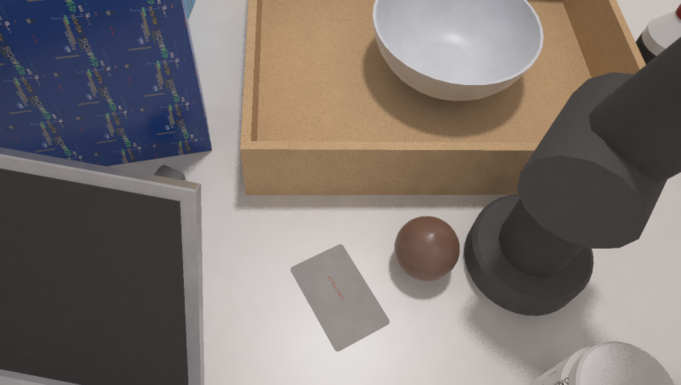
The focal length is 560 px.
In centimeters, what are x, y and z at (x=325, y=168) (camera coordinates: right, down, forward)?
(-1.3, -2.1, 50.7)

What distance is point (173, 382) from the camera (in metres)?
0.402

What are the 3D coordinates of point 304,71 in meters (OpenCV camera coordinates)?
(-0.040, -0.135, 0.625)

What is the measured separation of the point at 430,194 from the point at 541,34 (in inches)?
8.20

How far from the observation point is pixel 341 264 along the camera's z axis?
507 mm

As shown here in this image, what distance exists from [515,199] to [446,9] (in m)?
0.266

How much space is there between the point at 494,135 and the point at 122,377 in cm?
42.2

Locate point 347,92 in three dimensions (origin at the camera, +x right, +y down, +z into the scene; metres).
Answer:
(0.007, -0.109, 0.614)

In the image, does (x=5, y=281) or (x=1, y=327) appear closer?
(x=5, y=281)

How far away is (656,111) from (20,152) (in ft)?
1.138

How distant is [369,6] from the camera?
0.691 metres

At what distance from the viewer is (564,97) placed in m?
0.634

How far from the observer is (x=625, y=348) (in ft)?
1.251

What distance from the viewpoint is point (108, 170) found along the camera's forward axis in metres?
0.305

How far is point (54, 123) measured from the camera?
47.9 cm

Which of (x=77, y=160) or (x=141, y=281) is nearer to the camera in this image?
(x=141, y=281)

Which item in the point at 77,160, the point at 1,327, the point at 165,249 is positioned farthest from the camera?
the point at 77,160

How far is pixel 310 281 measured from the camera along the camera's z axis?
0.496 metres

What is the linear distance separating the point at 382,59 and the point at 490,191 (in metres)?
0.202

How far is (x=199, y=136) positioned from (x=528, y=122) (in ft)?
1.139

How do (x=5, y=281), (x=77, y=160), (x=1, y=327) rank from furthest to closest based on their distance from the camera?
(x=77, y=160)
(x=1, y=327)
(x=5, y=281)

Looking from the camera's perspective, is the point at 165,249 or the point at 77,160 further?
the point at 77,160

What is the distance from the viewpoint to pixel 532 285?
18.59 inches
